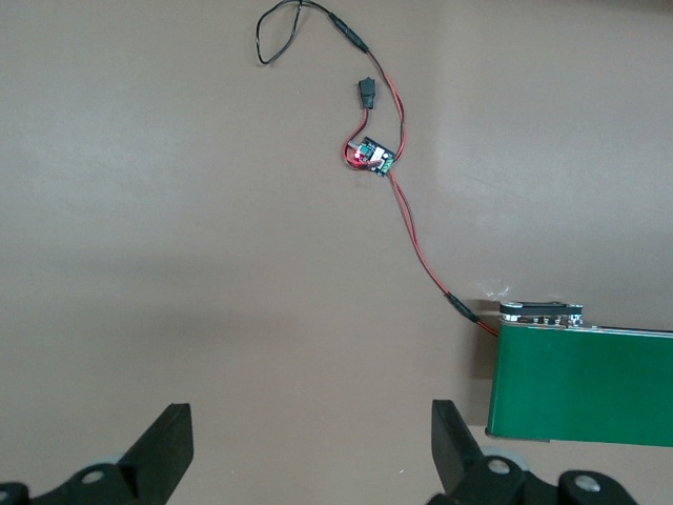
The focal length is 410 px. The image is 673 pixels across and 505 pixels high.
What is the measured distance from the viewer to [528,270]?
57.6cm

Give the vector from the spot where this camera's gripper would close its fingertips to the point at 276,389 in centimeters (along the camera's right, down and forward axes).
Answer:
(-8.2, 13.0, 42.5)

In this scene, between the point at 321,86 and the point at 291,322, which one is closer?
the point at 321,86

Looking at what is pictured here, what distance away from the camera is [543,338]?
1.697 feet

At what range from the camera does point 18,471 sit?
1.948 feet

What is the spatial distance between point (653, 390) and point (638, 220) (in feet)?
0.758

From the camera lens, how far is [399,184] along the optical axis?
22.04 inches

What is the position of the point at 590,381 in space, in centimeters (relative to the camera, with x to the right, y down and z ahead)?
(32.5, 16.1, 52.4)

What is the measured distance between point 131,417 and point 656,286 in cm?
78.4

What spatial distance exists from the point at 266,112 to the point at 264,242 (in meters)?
0.176

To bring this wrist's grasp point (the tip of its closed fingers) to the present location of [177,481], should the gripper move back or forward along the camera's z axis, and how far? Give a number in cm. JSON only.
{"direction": "back", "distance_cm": 2.9}

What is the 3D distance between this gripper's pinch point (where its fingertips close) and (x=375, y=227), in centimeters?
41.9

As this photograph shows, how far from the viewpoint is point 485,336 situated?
586 millimetres

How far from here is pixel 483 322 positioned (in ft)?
1.910

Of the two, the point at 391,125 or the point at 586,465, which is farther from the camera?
the point at 586,465

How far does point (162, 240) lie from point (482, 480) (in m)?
0.547

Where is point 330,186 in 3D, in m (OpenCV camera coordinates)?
(-0.012, -0.096, 0.559)

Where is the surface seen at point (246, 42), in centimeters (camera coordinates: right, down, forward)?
(-12.3, -28.3, 53.4)

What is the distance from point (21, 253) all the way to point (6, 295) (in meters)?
0.064

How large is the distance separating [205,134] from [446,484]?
1.730 ft

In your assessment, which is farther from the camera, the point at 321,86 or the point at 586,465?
the point at 586,465

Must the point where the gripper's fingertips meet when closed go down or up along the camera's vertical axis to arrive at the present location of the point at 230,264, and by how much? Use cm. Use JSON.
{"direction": "up", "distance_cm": 5.2}

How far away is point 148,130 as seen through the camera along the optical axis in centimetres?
54.5

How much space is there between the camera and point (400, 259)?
57.1 cm

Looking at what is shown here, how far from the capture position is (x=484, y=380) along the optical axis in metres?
0.593
